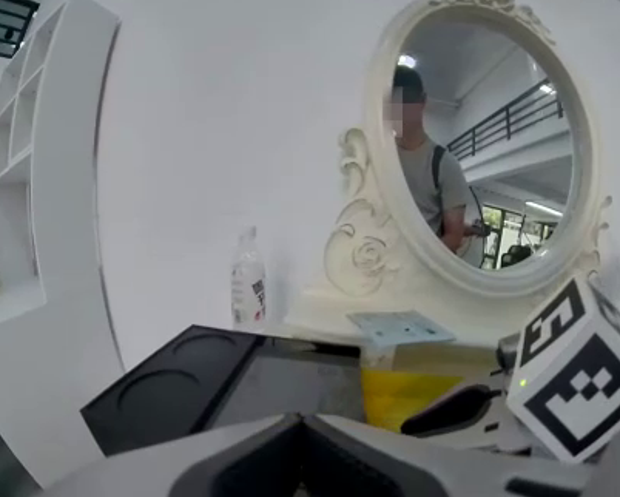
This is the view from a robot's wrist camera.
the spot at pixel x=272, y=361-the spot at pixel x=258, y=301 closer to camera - the spot at pixel x=272, y=361
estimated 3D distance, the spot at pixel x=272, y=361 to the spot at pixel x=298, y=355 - 4 cm
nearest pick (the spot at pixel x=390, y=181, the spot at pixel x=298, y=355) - the spot at pixel x=298, y=355
